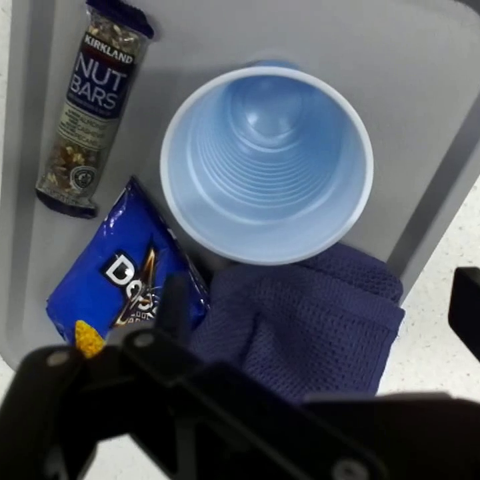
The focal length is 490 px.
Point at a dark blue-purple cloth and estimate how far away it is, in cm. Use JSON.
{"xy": [300, 324], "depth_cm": 30.9}
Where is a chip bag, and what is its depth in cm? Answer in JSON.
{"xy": [105, 297], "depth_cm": 35.0}
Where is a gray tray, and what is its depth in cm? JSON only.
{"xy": [430, 61], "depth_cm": 29.4}
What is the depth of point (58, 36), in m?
0.309
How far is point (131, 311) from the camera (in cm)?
34.8
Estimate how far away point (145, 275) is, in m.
0.340
